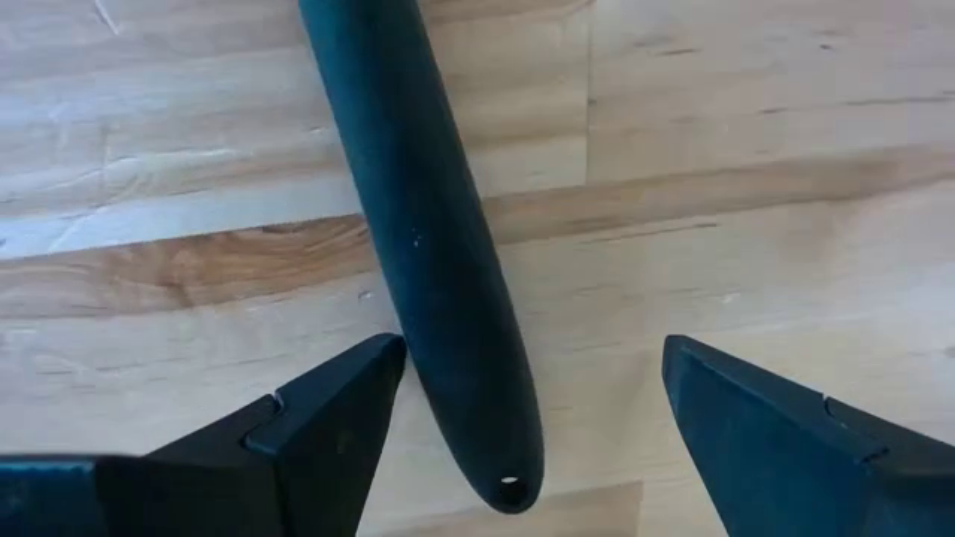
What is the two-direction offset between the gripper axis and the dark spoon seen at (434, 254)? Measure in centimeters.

left: 1.9 centimetres, up: 2.8 centimetres

